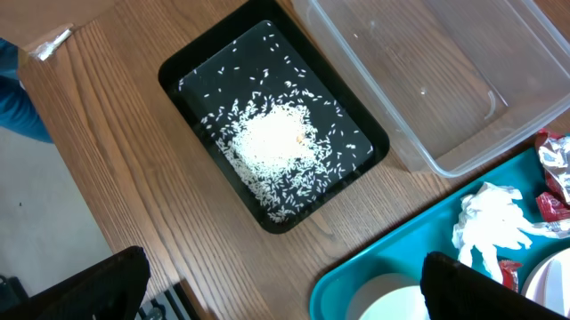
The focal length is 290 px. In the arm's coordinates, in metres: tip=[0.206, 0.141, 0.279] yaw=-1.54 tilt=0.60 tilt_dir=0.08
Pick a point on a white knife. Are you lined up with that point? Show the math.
White knife: at (553, 284)
Going straight down, the gripper lands at: (292, 217)
Gap right in the image ≈ 0.306 m
Gap up in the image ≈ -0.075 m
Image right, in the arm's axes = (cos(yaw), sin(yaw)) = (cos(-1.54), sin(-1.54)) = (0.031, -1.000)
Image up, in the arm's axes = (-sin(yaw), cos(yaw)) = (1.000, 0.031)
Move = gap right × image right + gap up × image up = 0.306 × (0.031, -1.000) + (-0.075) × (1.000, 0.031) = (-0.066, -0.308) m
Goal = tip + move = (0.206, 0.141) + (-0.066, -0.308) = (0.140, -0.167) m
Length of the move = √((-0.066)² + (-0.308)²) = 0.315 m
Lined up (within 0.02 m)? 0.315 ≥ 0.02, so no
